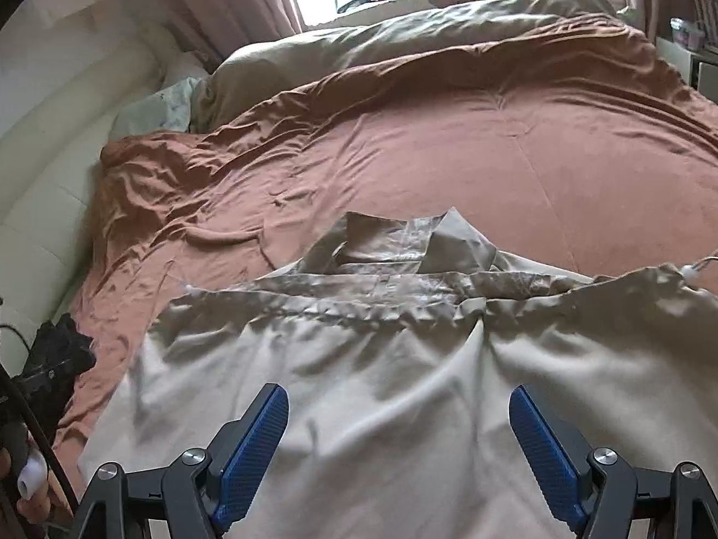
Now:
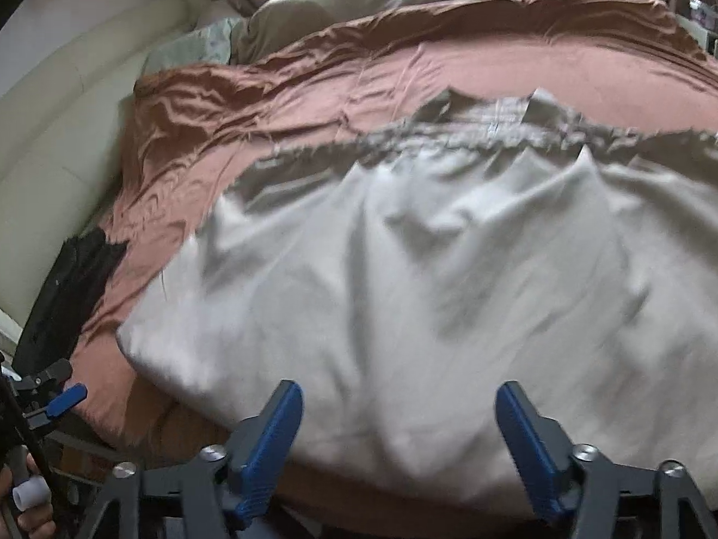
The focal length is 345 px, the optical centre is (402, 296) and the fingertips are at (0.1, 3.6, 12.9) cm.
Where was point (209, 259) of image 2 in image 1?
[137, 409]
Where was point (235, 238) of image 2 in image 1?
[154, 393]
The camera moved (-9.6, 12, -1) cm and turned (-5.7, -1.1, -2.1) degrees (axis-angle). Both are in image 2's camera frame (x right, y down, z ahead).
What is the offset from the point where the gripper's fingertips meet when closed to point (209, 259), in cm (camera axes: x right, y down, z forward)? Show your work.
In image 1: (137, 409)
Lens distortion: too large to triangulate
Depth ≈ 28.9 cm
Right of the camera ≈ -18.4 cm
Down from the camera ≈ -3.5 cm
Offset = (right, down, depth) - fingertips = (-18.4, -3.5, 28.9) - (0.1, 3.6, 12.9) = (-18.5, -7.1, 16.0) cm
Between the fingers? no
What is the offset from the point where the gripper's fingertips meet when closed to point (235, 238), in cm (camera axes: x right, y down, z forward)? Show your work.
In image 1: (154, 393)
Lens distortion: too large to triangulate
Depth ≈ 29.4 cm
Right of the camera ≈ -15.7 cm
Down from the camera ≈ -5.5 cm
Offset = (right, down, depth) - fingertips = (-15.7, -5.5, 29.4) - (0.1, 3.6, 12.9) = (-15.8, -9.1, 16.5) cm
Between the fingers? no
